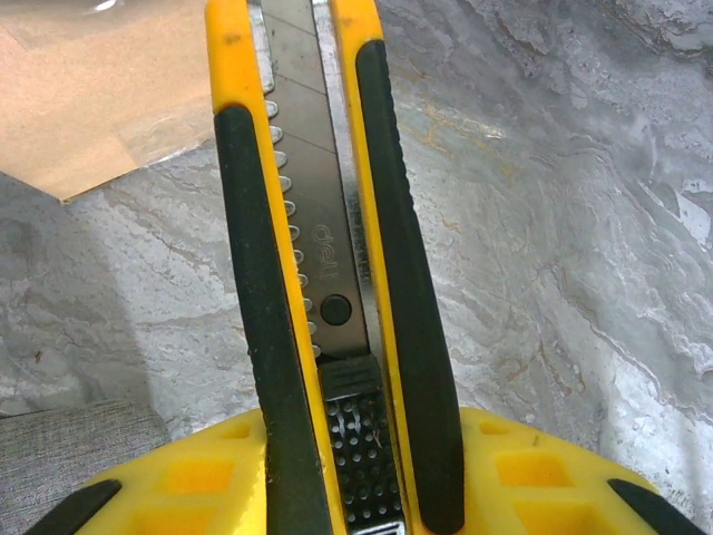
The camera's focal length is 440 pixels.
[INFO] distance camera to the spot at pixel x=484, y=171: 0.25 m.
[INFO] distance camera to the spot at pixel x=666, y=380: 0.27 m.
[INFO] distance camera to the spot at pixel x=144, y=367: 0.21 m.
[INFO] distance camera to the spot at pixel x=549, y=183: 0.26 m.
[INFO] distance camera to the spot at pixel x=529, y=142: 0.26 m.
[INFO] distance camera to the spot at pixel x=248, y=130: 0.07 m.
